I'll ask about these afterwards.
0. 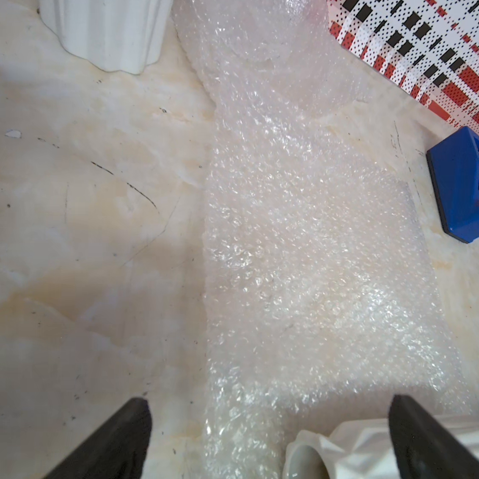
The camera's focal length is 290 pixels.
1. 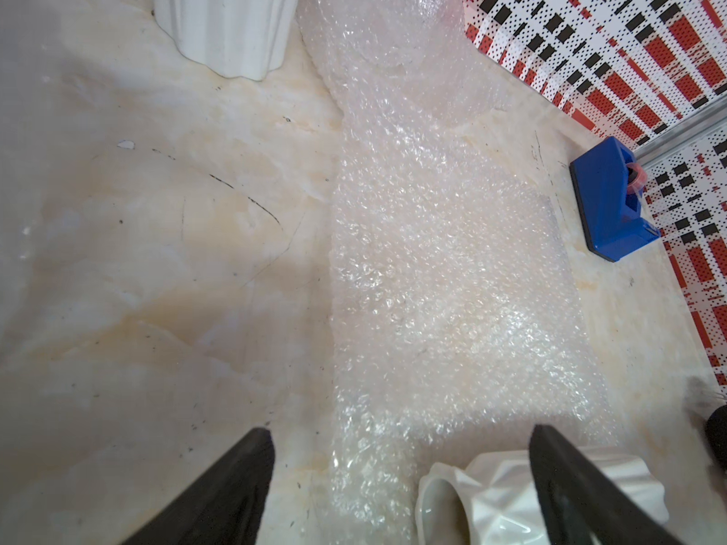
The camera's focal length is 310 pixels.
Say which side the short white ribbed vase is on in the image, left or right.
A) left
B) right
A)
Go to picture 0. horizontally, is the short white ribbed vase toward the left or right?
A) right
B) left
B)
